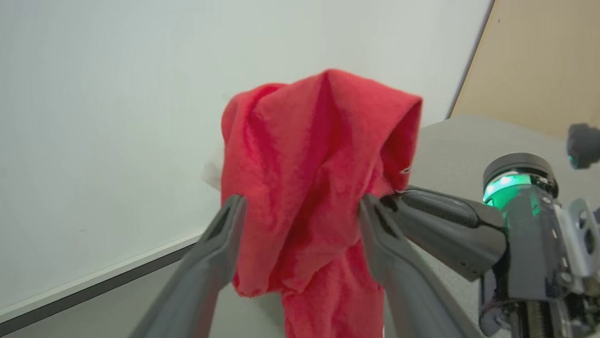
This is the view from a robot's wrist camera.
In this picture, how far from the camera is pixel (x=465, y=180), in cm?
It's roughly 58.7 cm from the lens.

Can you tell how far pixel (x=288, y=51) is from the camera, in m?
Close to 0.721 m.

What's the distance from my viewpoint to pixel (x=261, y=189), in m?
0.134 m from the camera.

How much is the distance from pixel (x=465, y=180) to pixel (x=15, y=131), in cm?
Approximately 83.6 cm.

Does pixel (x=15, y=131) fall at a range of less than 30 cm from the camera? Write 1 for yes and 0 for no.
0

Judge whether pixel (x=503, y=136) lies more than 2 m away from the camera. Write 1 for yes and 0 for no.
0

